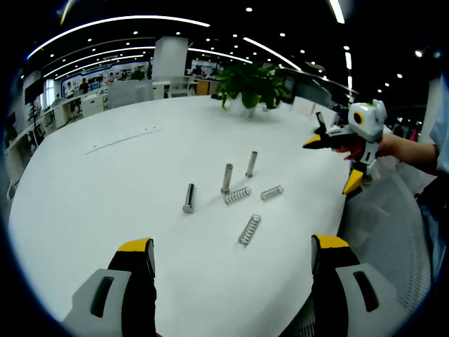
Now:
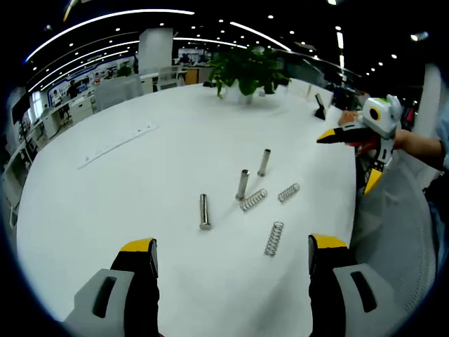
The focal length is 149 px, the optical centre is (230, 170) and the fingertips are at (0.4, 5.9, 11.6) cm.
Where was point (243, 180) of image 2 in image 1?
[228, 174]
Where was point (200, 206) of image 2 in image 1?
[187, 193]
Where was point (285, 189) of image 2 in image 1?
[269, 189]
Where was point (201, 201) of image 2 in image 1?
[188, 189]
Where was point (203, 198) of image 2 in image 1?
[191, 187]
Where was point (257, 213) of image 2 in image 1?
[238, 207]
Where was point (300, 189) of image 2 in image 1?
[284, 191]
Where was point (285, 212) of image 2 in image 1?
[266, 210]
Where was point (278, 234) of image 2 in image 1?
[254, 226]
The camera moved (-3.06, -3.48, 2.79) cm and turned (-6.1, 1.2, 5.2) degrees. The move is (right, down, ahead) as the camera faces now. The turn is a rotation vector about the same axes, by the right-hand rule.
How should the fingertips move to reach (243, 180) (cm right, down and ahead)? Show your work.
In image 1: (228, 174)
Lens distortion: small
Without the rotation = (228, 174) rotated by (6.1, -1.2, -5.2) degrees = (225, 158)
Shift in y = 158 − 180 = -22 px
Pixels from centre = 158 − 170 = -12 px
Depth = (focal length × move down − pixels from centre × move ahead) / shift = (149 × (-3.48) − (-12) × 2.79) / (-22) = (-518.52 − (-33.48)) / (-22) = -485.04 / (-22) = 22.0 cm
Right of the camera = (x − centre x) × depth / focal length = (243 − 230) × 22.0 / 149 = 1.9 cm
Down from the camera = (y − centre y) × depth / focal length = (180 − 170) × 22.0 / 149 = 1.5 cm
From the fingertips = (right, down, depth) − fingertips = (1.9, 1.5, 22.0) − (0.4, 5.9, 11.6) = (1.5, -4.4, 10.4) cm
Between the fingers? no
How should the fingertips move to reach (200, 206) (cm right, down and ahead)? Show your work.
In image 1: (187, 193)
Lens distortion: small
Without the rotation = (187, 193) rotated by (6.1, -1.2, -5.2) degrees = (186, 181)
Shift in y = 181 − 206 = -25 px
Pixels from centre = 181 − 170 = 11 px
Depth = (focal length × move down − pixels from centre × move ahead) / shift = (149 × (-3.48) − 11 × 2.79) / (-25) = (-518.52 − 30.69) / (-25) = -549.21 / (-25) = 22.0 cm
Right of the camera ≈ -4.5 cm
Down from the camera ≈ 5.5 cm
From the fingertips = (right, down, depth) − fingertips = (-4.5, 5.5, 22.0) − (0.4, 5.9, 11.6) = (-4.9, -0.4, 10.4) cm
Between the fingers? no
